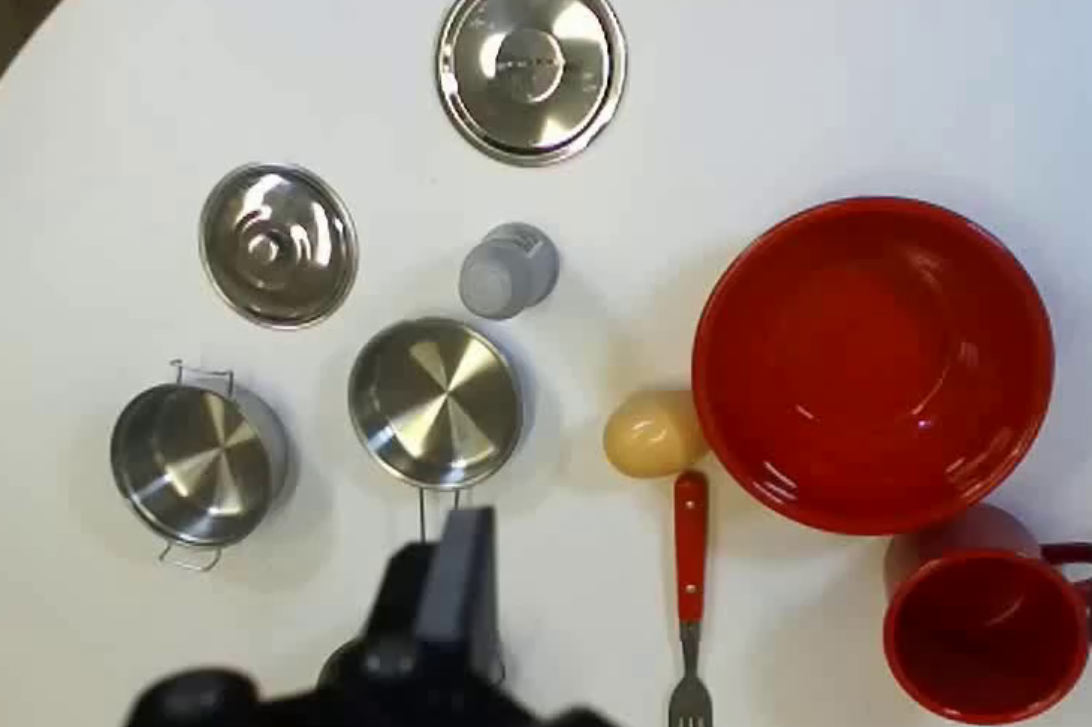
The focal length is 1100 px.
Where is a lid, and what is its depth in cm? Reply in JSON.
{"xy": [533, 35], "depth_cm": 55.3}
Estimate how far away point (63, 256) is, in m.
0.641
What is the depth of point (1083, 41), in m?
0.503
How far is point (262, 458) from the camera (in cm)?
60.9
